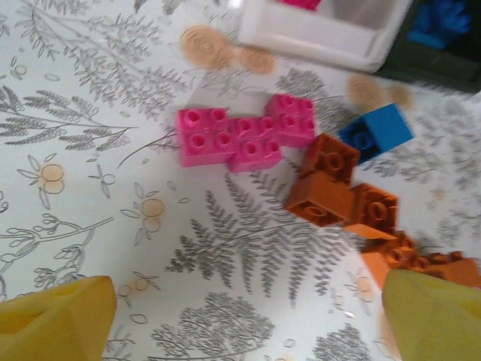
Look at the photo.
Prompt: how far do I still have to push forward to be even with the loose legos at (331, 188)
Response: 9.4 centimetres

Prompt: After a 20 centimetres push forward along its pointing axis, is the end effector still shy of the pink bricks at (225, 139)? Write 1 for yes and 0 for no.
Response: 0

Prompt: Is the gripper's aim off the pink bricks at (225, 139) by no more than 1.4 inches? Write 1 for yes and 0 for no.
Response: 1

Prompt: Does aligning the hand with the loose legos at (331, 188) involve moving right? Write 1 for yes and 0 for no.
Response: 1

